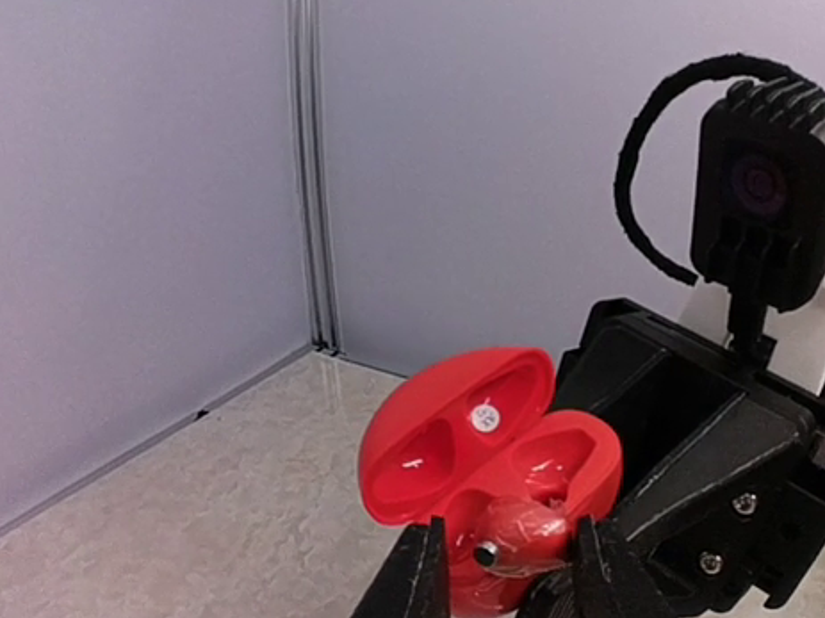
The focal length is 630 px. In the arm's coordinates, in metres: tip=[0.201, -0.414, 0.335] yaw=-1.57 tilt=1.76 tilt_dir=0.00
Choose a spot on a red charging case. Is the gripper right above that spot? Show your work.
Red charging case: pixel (465, 437)
Where the gripper would land: (508, 546)
Gap right in the picture ≈ -0.008 m
Gap up in the picture ≈ 0.022 m
Picture right, in the arm's axes = (cos(yaw), sin(yaw)) = (cos(-1.57), sin(-1.57)) = (0.001, -1.000)
Picture up, in the arm's axes = (-sin(yaw), cos(yaw)) = (1.000, 0.001)
Move = gap right × picture right + gap up × picture up = -0.008 × (0.001, -1.000) + 0.022 × (1.000, 0.001) = (0.022, 0.008) m
New position = tip + move = (0.201, -0.414) + (0.022, 0.008) = (0.223, -0.406) m
Distance to move = √(0.022² + 0.008²) = 0.023 m
Lined up (within 0.02 m)? 0.023 ≥ 0.02, so no
